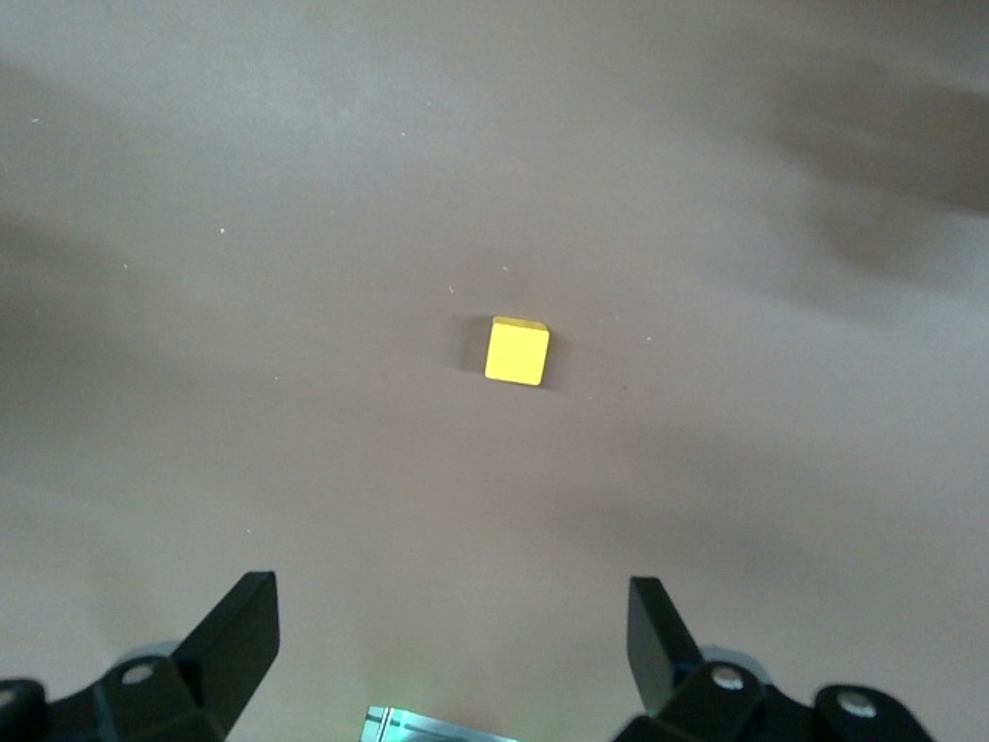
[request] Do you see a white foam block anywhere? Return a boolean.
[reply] False
